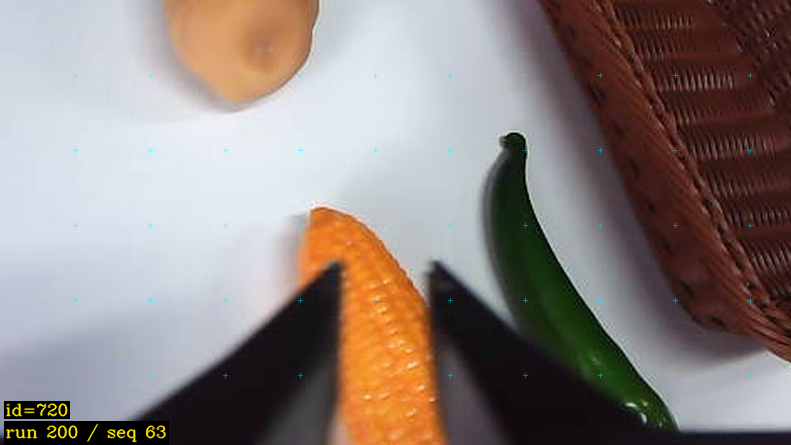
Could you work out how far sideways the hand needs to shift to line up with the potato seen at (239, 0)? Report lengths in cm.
I'd say 5.7 cm left.
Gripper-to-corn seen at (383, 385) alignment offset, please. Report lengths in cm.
0.1 cm left and 9.1 cm down to line up with the corn seen at (383, 385).
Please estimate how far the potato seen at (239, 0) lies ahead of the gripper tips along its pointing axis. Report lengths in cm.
18.3 cm ahead.
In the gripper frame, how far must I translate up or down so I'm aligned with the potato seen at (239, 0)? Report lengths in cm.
Just 1.6 cm up.
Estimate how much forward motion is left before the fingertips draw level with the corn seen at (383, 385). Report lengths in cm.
I'd say 8.8 cm.
